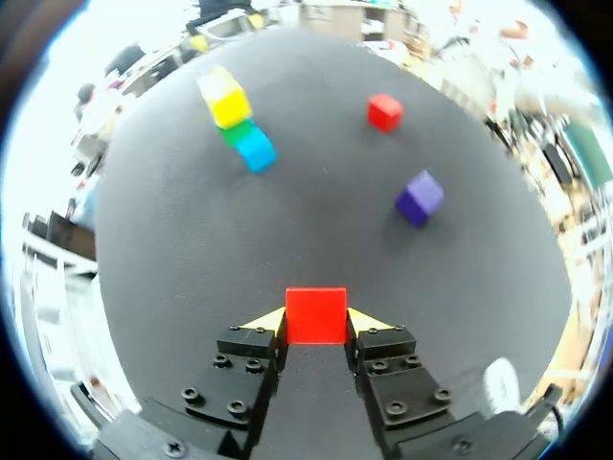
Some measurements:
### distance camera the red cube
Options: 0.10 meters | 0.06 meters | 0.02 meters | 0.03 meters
0.10 meters

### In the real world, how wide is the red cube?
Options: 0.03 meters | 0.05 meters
0.03 meters

